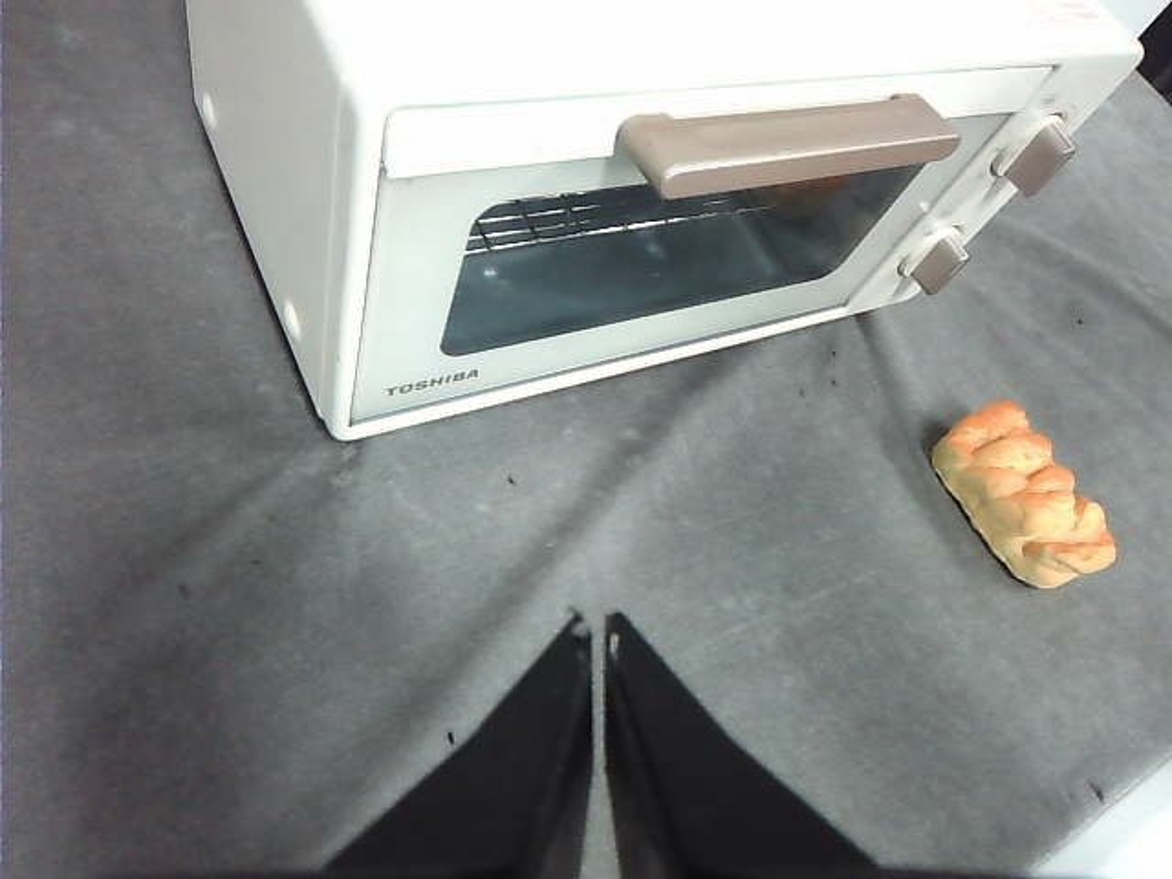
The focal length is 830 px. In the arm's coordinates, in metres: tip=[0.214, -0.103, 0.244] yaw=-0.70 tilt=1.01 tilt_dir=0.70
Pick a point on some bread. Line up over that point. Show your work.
Bread: pixel (1044, 530)
Spot straight below the gripper: (441, 862)
Offset right in the image ≈ 0.294 m
Offset up in the image ≈ 0.164 m
Image right, in the arm's axes = (cos(yaw), sin(yaw)) = (cos(-0.70), sin(-0.70)) = (0.765, -0.644)
Image up, in the arm's axes = (-sin(yaw), cos(yaw)) = (0.644, 0.765)
Move = offset right × image right + offset up × image up = 0.294 × (0.765, -0.644) + 0.164 × (0.644, 0.765) = (0.331, -0.064) m
Target = tip + move = (0.214, -0.103) + (0.331, -0.064) = (0.545, -0.167) m
Distance to move = √(0.331² + (-0.064)²) = 0.337 m
Lined up before moving (within 0.02 m)? 0.337 ≥ 0.02, so no
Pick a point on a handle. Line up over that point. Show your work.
Handle: pixel (715, 154)
Spot straight below the gripper: (441, 862)
Offset right in the image ≈ 0.042 m
Offset up in the image ≈ 0.164 m
Image right, in the arm's axes = (cos(yaw), sin(yaw)) = (cos(-0.70), sin(-0.70)) = (0.765, -0.644)
Image up, in the arm's axes = (-sin(yaw), cos(yaw)) = (0.644, 0.765)
Move = offset right × image right + offset up × image up = 0.042 × (0.765, -0.644) + 0.164 × (0.644, 0.765) = (0.138, 0.098) m
Target = tip + move = (0.214, -0.103) + (0.138, 0.098) = (0.352, -0.005) m
Distance to move = √(0.138² + 0.098²) = 0.169 m
Lined up before moving (within 0.02 m)? 0.169 ≥ 0.02, so no
